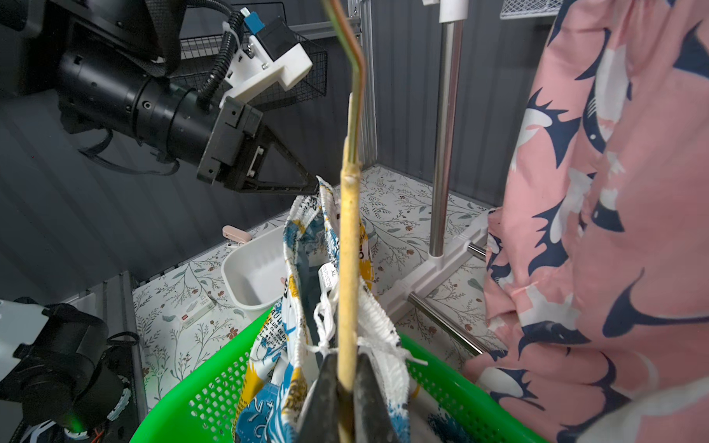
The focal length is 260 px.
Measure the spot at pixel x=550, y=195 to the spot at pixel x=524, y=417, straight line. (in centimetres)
22.5 cm

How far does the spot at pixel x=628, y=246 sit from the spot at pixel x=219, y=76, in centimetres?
29.6 cm

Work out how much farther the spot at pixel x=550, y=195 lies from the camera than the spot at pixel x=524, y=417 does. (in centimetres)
11.5 cm

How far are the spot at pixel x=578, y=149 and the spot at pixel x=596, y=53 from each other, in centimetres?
9.5 cm

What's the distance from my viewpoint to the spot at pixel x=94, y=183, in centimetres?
48.8 cm

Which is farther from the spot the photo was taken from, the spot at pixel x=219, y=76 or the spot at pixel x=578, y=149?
The spot at pixel x=578, y=149

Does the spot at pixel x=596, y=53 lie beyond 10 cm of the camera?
Yes

